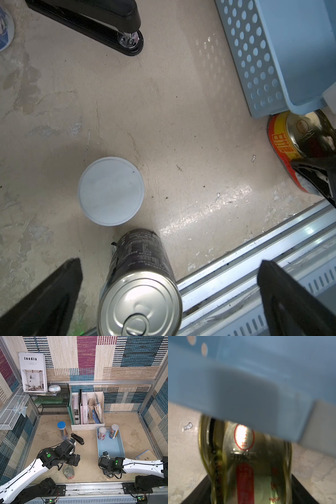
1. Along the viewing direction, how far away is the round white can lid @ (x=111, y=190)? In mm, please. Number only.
190
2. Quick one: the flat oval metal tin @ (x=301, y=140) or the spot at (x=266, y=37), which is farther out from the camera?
flat oval metal tin @ (x=301, y=140)
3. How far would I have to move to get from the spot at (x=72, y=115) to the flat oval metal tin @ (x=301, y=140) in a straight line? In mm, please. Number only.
316
